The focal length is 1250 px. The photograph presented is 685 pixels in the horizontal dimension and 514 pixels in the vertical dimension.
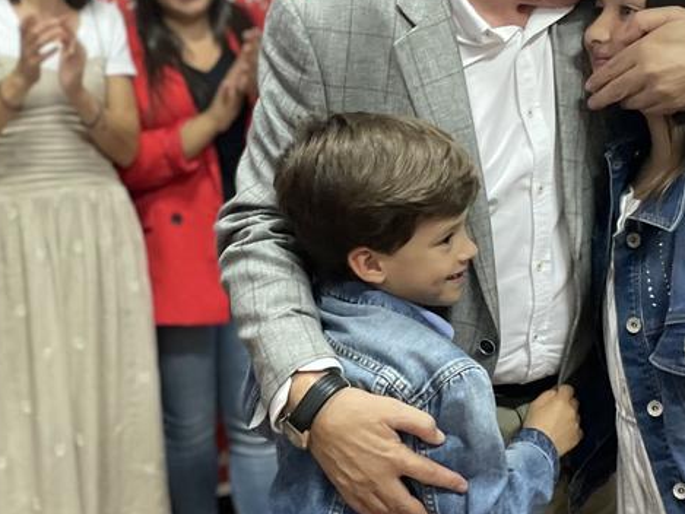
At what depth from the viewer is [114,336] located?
280 centimetres

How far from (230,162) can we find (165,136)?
22 centimetres

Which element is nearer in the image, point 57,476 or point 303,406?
point 303,406

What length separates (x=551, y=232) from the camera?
1.56 meters

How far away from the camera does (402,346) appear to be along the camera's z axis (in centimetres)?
136

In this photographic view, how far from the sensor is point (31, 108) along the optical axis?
8.89 feet

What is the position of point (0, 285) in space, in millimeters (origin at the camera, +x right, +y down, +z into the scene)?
(-749, 63, 2685)

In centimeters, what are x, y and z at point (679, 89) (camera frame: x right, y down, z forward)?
(36, -18, 134)

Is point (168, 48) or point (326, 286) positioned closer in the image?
point (326, 286)

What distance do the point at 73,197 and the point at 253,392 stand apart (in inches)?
53.2

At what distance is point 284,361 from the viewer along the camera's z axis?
53.3 inches

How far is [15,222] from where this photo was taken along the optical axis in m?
2.69

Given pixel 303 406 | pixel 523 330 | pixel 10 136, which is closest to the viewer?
pixel 303 406

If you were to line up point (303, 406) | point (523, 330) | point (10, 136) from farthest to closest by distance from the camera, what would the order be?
point (10, 136)
point (523, 330)
point (303, 406)

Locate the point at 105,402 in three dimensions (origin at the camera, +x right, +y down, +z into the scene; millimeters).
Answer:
(-539, 330, 2813)

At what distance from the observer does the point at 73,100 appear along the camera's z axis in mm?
2681

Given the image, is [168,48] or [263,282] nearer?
[263,282]

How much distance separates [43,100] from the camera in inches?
107

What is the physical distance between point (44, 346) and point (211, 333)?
1.60 ft

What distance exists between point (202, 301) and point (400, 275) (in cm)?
162

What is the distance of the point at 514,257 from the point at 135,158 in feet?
5.00

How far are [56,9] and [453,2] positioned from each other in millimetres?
1541

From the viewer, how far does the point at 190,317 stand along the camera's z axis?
2970 millimetres
